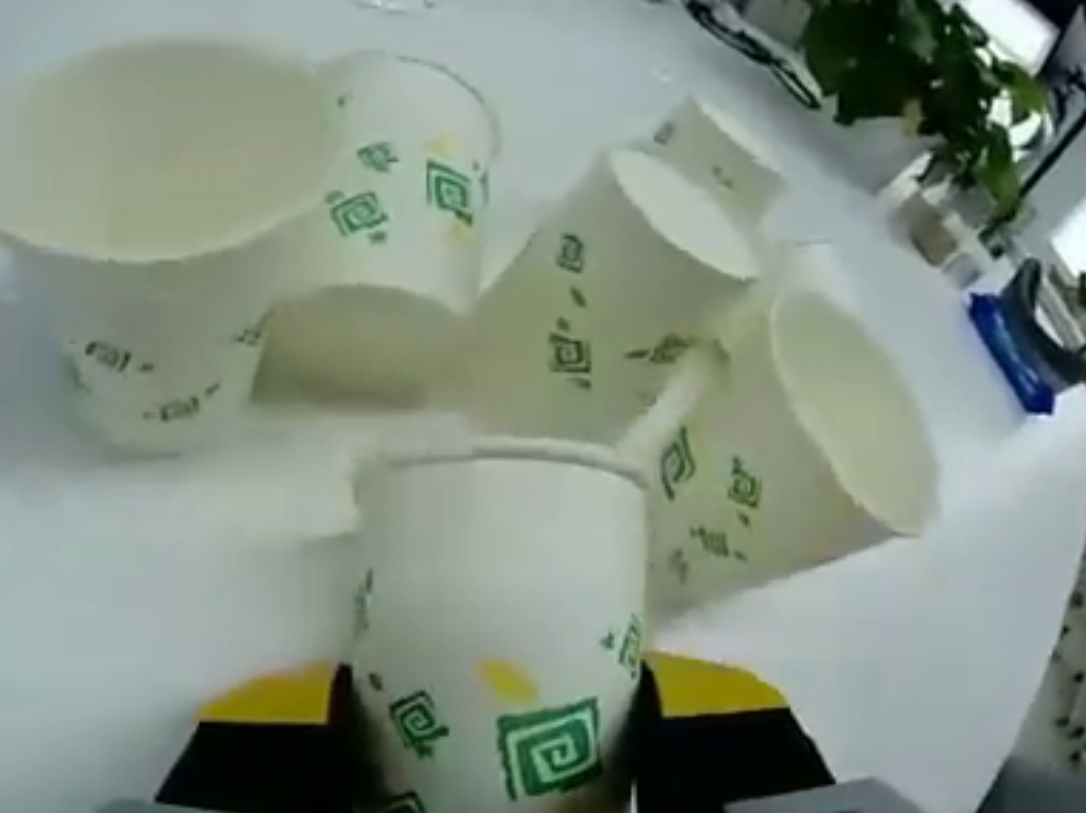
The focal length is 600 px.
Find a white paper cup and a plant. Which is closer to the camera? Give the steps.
White paper cup: pixel (638, 260), depth ≈ 14.2 cm
Plant: pixel (891, 52), depth ≈ 48.0 cm
Depths: 14.2 < 48.0
Answer: white paper cup
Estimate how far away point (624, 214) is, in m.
0.141
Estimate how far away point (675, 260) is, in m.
0.138
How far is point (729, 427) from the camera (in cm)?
14.5
